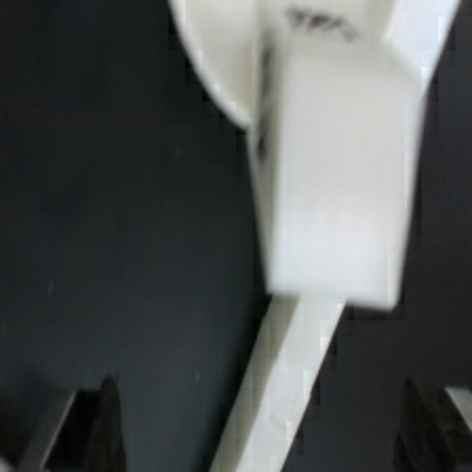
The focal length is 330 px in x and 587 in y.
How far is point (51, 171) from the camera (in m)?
0.164
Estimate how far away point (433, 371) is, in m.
0.205
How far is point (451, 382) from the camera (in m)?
0.208
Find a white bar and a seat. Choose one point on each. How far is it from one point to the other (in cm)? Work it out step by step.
White bar: pixel (285, 380), depth ~ 16.3 cm
Seat: pixel (222, 53), depth ~ 15.3 cm
Difference in the image plane ~ 9.2 cm
Depth difference = 16.3 - 15.3 = 1.0 cm
Straight-line distance = sqrt(difference in the image plane**2 + depth difference**2) = sqrt(9.2**2 + 1.0**2) = 9.3 cm
